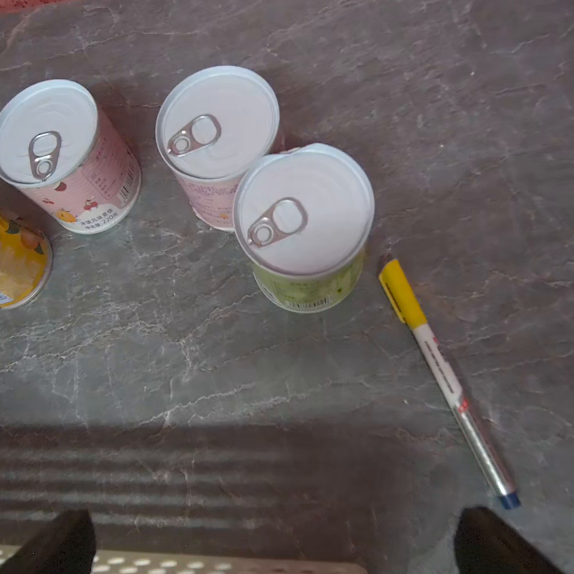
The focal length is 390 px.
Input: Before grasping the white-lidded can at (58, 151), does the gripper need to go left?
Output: yes
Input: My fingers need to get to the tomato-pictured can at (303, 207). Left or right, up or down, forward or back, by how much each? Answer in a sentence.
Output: That's 0.02 meters to the right, 0.04 meters up and 0.15 meters forward.
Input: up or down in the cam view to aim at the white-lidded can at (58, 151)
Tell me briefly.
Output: Up, in the camera frame.
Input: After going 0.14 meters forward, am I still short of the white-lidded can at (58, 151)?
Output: yes
